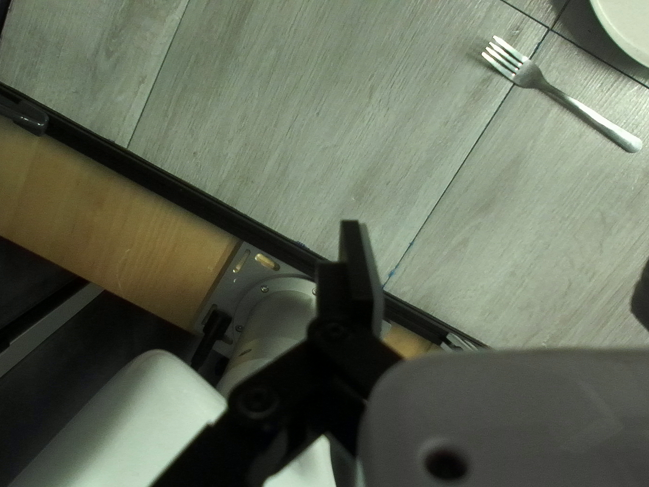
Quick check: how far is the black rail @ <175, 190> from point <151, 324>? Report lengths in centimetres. About 46.0 centimetres
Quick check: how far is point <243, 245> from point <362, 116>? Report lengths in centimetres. About 18.3 centimetres
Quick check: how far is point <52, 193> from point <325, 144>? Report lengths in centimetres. About 30.0 centimetres
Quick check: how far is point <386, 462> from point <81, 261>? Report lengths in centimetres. About 54.9 centimetres
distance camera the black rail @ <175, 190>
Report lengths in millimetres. About 498 millimetres
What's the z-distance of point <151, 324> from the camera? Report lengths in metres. About 0.878 metres
